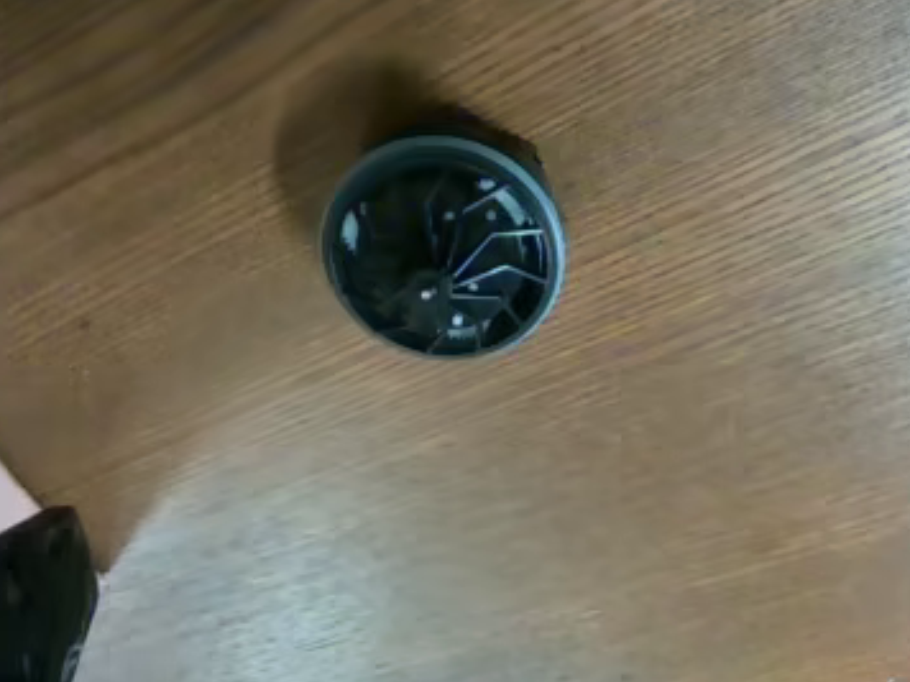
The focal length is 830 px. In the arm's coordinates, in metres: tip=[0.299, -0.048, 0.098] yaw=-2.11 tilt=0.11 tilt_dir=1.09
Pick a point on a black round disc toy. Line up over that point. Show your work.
Black round disc toy: pixel (443, 238)
Going straight down, the gripper lands at: (538, 245)
Offset right in the picture ≈ -0.019 m
Offset up in the picture ≈ 0.001 m
Picture right, in the arm's axes = (cos(yaw), sin(yaw)) = (cos(-2.11), sin(-2.11)) = (-0.513, -0.858)
Picture up, in the arm's axes = (-sin(yaw), cos(yaw)) = (0.858, -0.513)
Move = offset right × picture right + offset up × picture up = -0.019 × (-0.513, -0.858) + 0.001 × (0.858, -0.513) = (0.011, 0.016) m
Target = tip + move = (0.299, -0.048) + (0.011, 0.016) = (0.310, -0.032) m
Length of the move = √(0.011² + 0.016²) = 0.019 m
Lined up before the move (within 0.02 m)? 0.019 < 0.02, so yes
